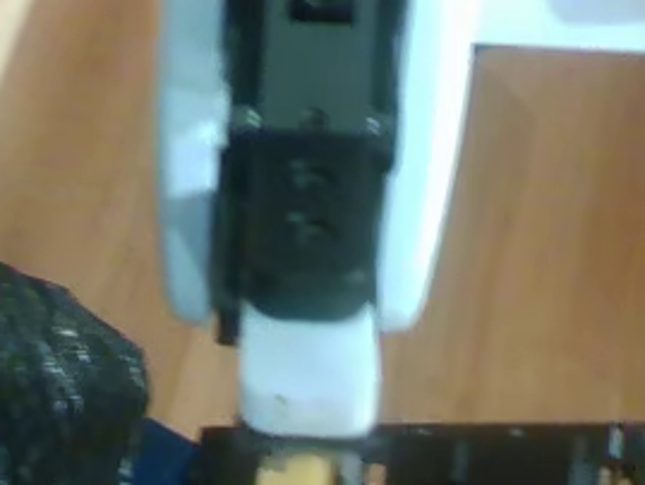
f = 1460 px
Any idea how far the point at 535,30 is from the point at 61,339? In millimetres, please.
About 302 millimetres, straight-line.

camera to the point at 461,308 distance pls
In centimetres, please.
About 210.8 centimetres from the camera.

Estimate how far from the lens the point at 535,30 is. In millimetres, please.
That's 328 millimetres.

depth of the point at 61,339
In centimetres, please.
Around 57.5 centimetres.

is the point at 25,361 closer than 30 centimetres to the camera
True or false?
False.

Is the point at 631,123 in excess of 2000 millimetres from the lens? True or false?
True.

